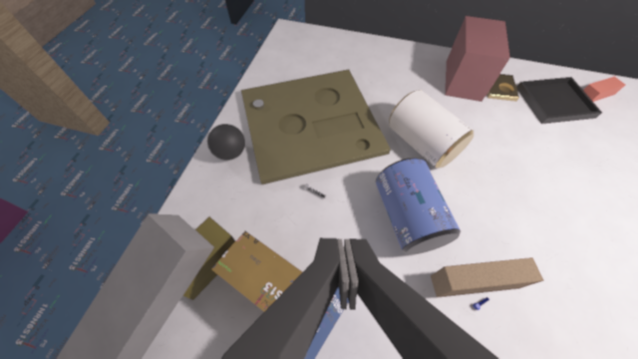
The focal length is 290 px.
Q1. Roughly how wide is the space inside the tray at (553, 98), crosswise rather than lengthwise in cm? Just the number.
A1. 8.5

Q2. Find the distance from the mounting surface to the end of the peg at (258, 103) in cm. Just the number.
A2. 0.8

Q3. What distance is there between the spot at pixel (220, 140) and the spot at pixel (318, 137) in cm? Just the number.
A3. 15.4

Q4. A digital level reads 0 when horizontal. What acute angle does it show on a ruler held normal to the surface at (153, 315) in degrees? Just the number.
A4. 0

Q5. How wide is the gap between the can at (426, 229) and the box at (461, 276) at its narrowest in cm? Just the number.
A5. 2.9

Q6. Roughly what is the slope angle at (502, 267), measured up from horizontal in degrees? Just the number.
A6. 0

